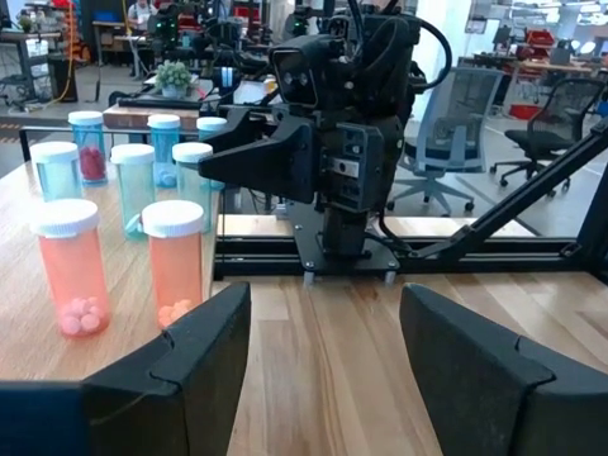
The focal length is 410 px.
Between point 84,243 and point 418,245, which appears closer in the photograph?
point 84,243

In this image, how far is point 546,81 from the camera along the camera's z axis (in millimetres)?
4263

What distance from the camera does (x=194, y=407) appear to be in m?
0.061

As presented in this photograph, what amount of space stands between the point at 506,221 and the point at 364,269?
0.199m

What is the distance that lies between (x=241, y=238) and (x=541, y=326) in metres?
0.384

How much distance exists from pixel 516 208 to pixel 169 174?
0.429 meters

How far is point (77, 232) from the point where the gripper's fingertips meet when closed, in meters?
0.119

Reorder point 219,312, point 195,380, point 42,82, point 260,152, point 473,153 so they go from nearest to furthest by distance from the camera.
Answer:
1. point 195,380
2. point 219,312
3. point 260,152
4. point 473,153
5. point 42,82

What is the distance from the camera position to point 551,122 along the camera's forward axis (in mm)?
3545

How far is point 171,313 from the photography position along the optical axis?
0.643 feet

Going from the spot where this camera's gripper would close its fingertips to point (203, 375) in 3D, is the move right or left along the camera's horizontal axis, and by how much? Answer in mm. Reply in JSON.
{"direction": "left", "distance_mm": 24}

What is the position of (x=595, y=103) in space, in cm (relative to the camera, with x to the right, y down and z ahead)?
(235.5, -100.7, 332.9)

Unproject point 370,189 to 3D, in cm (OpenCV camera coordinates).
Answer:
(5.1, -3.0, 32.0)

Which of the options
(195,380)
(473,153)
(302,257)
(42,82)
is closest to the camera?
(195,380)

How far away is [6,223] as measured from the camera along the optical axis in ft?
0.930

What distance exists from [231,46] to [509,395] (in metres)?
1.543

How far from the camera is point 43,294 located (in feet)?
0.705

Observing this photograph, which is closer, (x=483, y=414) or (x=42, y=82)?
(x=483, y=414)

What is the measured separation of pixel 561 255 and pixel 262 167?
504 millimetres

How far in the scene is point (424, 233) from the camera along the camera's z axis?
619 mm

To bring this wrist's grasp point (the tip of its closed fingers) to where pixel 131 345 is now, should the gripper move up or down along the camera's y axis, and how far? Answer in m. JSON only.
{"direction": "down", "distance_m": 0.034}

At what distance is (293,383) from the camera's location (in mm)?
364

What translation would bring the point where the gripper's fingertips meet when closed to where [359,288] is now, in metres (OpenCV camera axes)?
(0.060, 0.055, 0.402)

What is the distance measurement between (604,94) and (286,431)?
4092mm

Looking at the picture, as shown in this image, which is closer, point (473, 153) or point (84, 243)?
point (84, 243)

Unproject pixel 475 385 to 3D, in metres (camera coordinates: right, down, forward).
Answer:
(0.030, 0.028, 0.072)

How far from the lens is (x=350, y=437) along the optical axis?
0.319 meters
